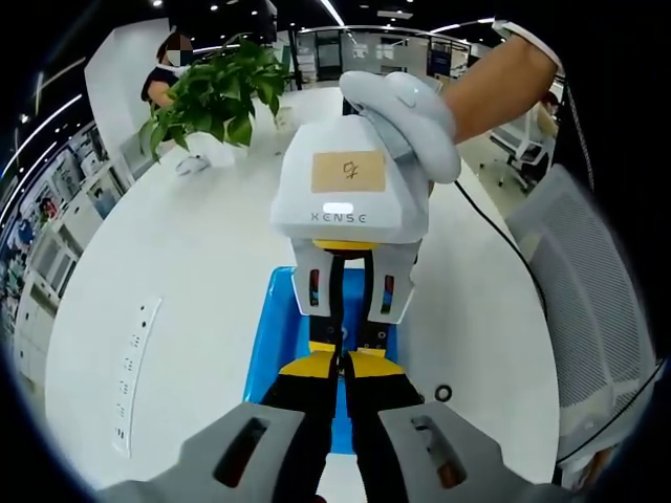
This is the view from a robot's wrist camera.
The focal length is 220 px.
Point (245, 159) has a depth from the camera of 516 mm.
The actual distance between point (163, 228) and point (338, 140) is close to 478 mm.
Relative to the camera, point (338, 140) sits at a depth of 75 mm.
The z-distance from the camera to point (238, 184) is 435 mm.
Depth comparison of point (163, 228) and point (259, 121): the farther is point (259, 121).
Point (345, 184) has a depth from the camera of 74 mm.
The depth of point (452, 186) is 395 mm.
